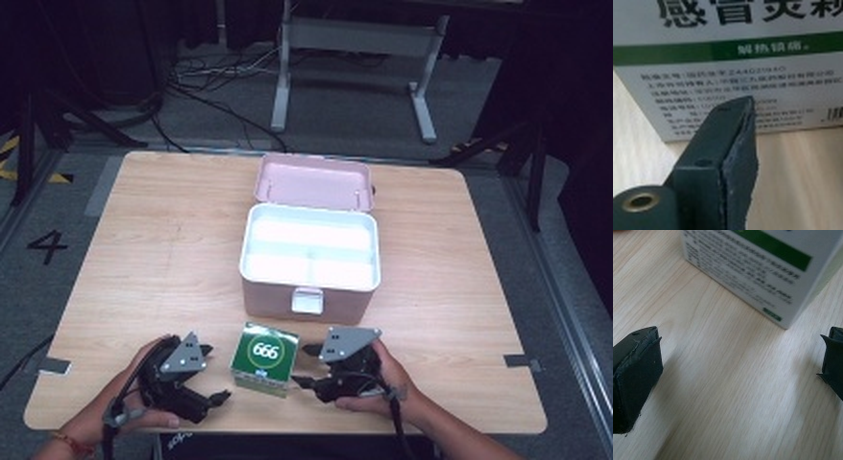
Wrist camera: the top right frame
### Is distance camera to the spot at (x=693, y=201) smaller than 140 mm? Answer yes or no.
yes

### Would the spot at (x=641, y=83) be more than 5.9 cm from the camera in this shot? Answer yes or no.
yes

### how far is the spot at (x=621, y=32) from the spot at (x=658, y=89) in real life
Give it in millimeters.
Looks like 18 mm.

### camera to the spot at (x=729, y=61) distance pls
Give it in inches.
The camera is 3.1 in from the spot at (x=729, y=61).

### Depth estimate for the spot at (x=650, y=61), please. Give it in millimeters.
Roughly 79 mm.

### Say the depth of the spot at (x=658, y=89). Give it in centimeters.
Close to 8.7 cm.

